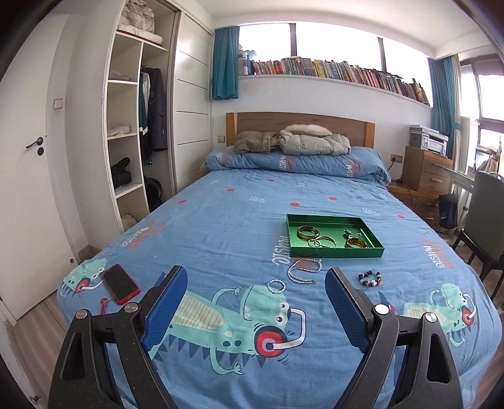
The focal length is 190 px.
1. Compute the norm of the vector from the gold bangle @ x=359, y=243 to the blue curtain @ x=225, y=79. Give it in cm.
201.5 centimeters
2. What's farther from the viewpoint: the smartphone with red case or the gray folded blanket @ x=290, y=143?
the gray folded blanket
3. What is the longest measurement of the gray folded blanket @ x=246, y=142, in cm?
35.7 centimeters
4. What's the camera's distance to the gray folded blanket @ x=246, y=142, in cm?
150.1 centimeters
